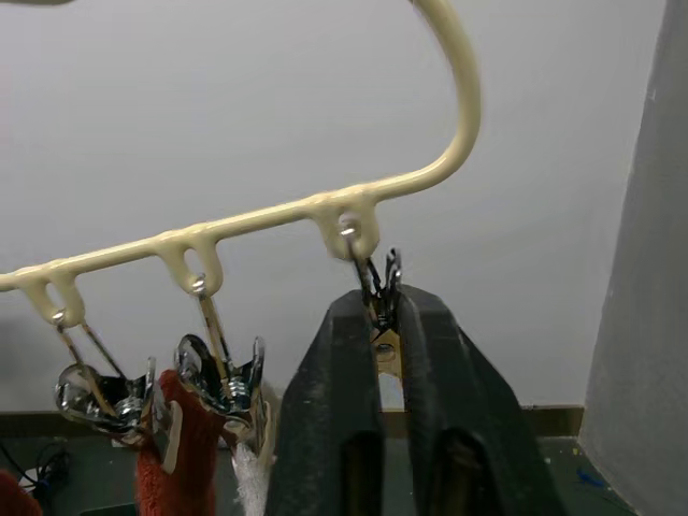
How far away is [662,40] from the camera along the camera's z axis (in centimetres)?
67.9

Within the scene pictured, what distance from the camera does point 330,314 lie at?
3.36 inches

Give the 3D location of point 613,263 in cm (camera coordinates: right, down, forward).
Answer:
(53.7, 1.8, 82.7)

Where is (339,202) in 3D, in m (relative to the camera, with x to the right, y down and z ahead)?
(-0.001, -0.013, 0.105)

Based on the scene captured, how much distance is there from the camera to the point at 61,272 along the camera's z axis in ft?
0.408

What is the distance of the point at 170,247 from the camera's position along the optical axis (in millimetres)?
120

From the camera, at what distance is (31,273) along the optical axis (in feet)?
0.408

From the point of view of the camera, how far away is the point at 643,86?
706mm

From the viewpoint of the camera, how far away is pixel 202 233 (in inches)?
4.62

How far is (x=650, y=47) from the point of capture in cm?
68.7

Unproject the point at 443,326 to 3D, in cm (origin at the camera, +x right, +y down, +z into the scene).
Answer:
(1.9, 1.3, 7.9)

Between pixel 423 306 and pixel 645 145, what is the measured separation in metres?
0.851

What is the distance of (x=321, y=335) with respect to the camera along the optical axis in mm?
79
